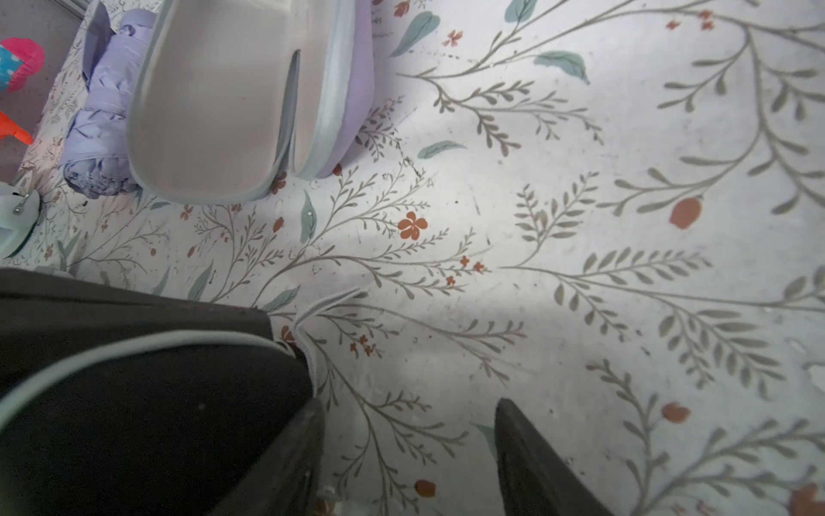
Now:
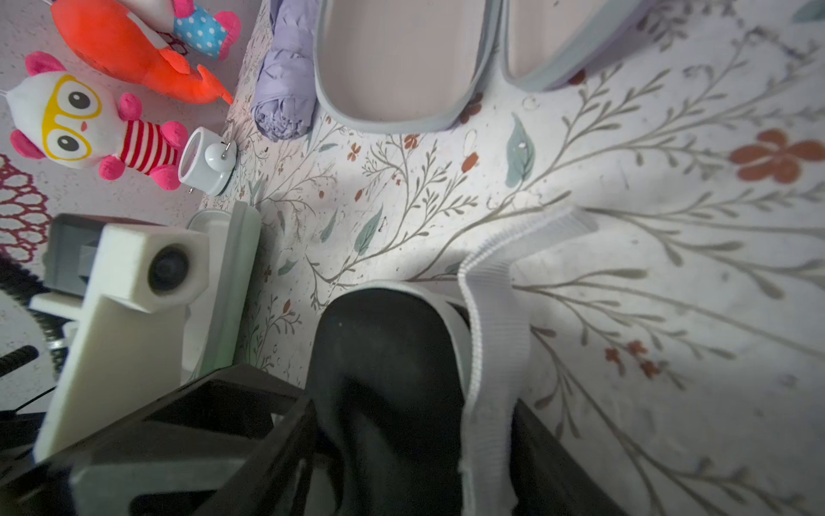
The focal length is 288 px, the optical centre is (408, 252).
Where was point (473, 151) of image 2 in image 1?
[280, 216]
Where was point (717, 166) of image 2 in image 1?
[394, 230]
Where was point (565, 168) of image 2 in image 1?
[331, 230]
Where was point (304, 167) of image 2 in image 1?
[133, 224]
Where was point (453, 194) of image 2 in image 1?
[267, 248]
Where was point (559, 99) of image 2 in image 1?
[329, 183]
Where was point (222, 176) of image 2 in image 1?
[15, 234]
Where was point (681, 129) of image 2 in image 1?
[381, 208]
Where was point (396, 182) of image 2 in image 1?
[224, 239]
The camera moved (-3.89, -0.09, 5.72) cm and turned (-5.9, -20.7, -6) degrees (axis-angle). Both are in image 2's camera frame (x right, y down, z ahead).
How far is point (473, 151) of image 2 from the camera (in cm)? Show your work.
In image 1: (280, 216)
Lens distortion: small
Without the rotation = (280, 216) rotated by (5.9, 20.7, 6) degrees = (396, 182)
Disparity in x = 396 − 473 = -77 px
Pixels from centre = 396 − 408 = -12 px
Depth = (focal length × move right − pixels from centre × move ahead) / disparity = (288 × (-3.89) − (-12) × 5.72) / (-77) = (-1120.32 − (-68.64)) / (-77) = -1051.68 / (-77) = 13.7 cm
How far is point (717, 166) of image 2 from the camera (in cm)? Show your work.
In image 1: (394, 230)
Lens distortion: small
Without the rotation = (394, 230) rotated by (5.9, 20.7, 6) degrees = (506, 202)
Disparity in x = 506 − 717 = -211 px
Pixels from centre = 506 − 408 = 98 px
Depth = (focal length × move right − pixels from centre × move ahead) / disparity = (288 × (-3.89) − 98 × 5.72) / (-211) = (-1120.32 − 560.56) / (-211) = -1680.88 / (-211) = 8.0 cm
